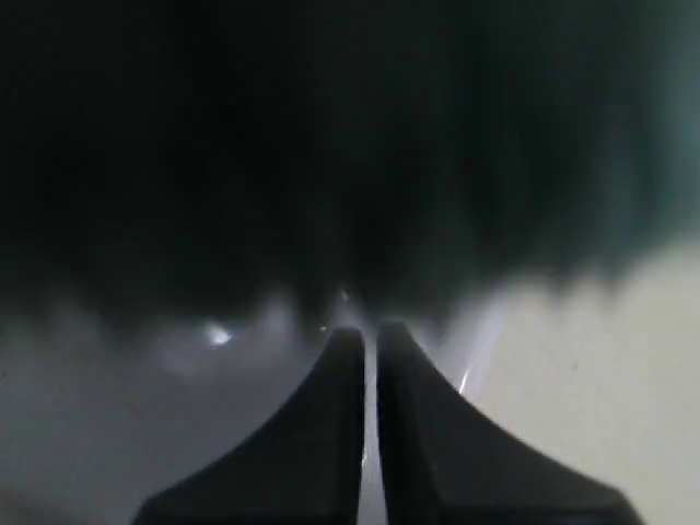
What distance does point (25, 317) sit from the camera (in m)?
0.12

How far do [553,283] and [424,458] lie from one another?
12.6cm

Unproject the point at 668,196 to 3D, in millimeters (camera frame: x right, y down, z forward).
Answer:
(118, -16, 200)

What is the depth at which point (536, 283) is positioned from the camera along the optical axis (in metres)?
0.17

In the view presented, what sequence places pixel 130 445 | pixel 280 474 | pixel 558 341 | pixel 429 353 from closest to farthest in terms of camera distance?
pixel 280 474 < pixel 130 445 < pixel 429 353 < pixel 558 341

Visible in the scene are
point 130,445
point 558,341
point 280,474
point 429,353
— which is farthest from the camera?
point 558,341

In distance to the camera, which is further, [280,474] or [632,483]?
[632,483]

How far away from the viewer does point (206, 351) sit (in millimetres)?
131

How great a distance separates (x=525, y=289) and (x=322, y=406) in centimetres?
10.8

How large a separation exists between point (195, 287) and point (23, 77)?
0.06 metres

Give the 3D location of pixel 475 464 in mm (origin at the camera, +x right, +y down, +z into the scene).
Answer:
(15, 26, 64)

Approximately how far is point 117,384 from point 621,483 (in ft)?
0.52

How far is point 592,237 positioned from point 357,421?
0.13 metres

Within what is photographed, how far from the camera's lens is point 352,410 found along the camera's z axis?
8.1cm

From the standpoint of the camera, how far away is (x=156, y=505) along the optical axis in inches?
2.16

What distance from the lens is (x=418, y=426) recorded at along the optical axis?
0.247 ft

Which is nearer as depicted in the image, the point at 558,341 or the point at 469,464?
the point at 469,464

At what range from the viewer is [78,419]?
12.0 cm

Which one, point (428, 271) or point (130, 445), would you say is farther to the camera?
point (428, 271)

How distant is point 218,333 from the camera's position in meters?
0.13

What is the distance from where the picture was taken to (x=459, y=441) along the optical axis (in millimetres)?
70

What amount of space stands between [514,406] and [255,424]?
0.08 meters

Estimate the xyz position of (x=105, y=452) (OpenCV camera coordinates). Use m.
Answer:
(-0.054, 0.047, 0.121)
